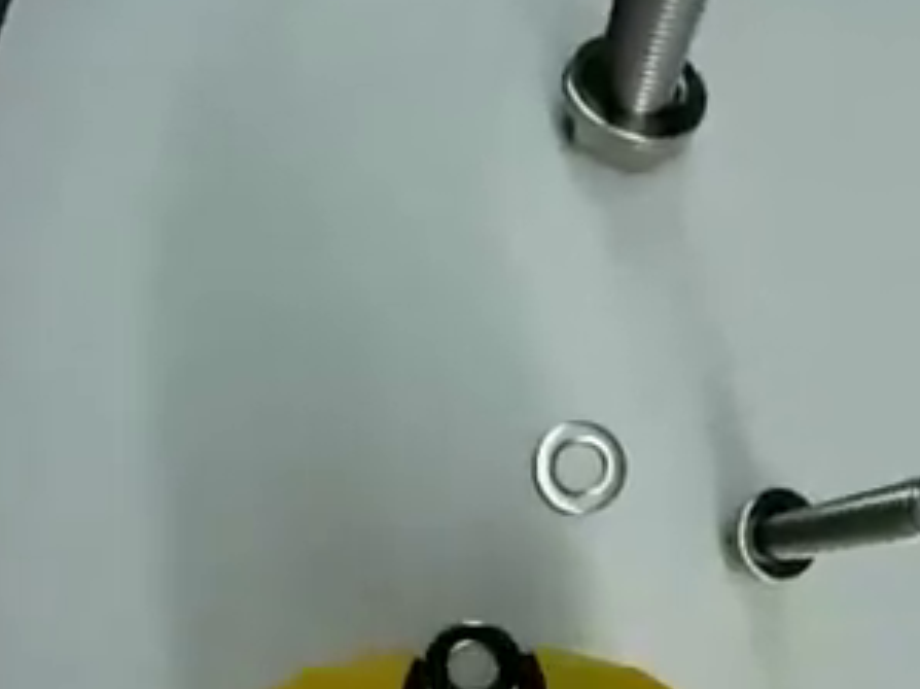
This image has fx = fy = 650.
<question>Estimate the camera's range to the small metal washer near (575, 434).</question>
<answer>5.3 inches.</answer>
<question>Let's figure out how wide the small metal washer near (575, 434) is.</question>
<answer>0.7 inches.</answer>
